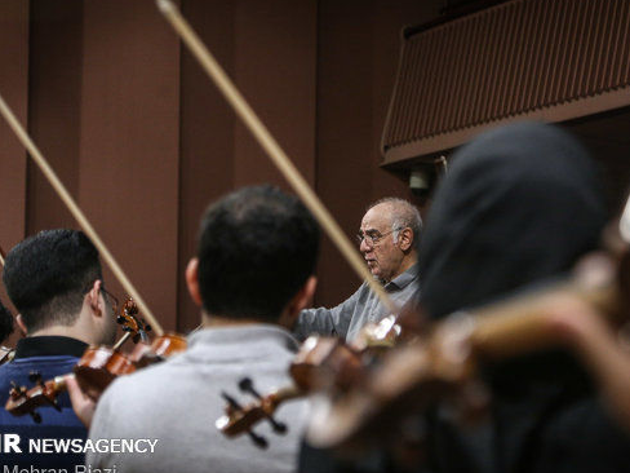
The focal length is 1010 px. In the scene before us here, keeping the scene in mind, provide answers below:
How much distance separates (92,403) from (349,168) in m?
5.00

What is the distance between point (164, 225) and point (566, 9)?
2.91m

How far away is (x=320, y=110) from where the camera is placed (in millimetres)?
7006

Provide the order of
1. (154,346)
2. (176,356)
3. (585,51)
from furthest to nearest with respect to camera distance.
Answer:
(585,51)
(154,346)
(176,356)

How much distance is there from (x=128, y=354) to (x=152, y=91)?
4.55m

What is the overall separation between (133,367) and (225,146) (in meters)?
4.71

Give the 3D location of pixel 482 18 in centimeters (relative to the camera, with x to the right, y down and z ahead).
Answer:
(115, -150, 693)

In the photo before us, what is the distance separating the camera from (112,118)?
6.44 meters

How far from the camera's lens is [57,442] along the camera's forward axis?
232 centimetres

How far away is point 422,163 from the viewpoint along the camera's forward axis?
7094 mm

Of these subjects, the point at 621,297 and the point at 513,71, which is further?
the point at 513,71

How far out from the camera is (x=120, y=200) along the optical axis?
21.0 ft

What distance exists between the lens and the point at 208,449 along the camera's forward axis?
1580 millimetres

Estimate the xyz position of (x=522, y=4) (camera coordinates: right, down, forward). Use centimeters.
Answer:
(139, -155, 674)

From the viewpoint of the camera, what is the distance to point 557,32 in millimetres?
6473

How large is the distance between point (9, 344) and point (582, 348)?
579 centimetres

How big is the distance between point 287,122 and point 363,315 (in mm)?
2462

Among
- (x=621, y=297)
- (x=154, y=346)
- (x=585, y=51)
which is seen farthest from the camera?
(x=585, y=51)

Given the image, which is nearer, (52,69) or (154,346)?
(154,346)

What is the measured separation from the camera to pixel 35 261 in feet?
8.08

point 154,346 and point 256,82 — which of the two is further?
point 256,82

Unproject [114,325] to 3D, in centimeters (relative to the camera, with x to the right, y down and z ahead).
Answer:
(-53, 23, 265)

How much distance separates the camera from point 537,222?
100cm
